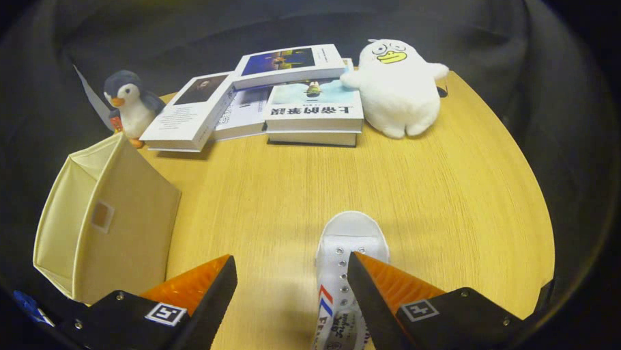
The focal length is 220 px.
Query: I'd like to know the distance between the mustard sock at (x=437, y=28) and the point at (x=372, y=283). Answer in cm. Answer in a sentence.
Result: I can't find the mustard sock in this picture.
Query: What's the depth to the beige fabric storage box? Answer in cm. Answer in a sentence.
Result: It's about 18.6cm away.
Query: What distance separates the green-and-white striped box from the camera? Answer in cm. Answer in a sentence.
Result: This photo doesn't show any green-and-white striped box.
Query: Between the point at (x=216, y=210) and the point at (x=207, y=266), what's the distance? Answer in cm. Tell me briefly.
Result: Roughly 24.6cm in a straight line.
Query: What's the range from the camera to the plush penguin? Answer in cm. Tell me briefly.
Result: Maybe 38.0cm.
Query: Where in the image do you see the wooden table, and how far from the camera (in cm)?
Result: (x=448, y=204), 29.9cm
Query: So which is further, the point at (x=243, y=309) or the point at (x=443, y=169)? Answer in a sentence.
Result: It would be the point at (x=443, y=169).
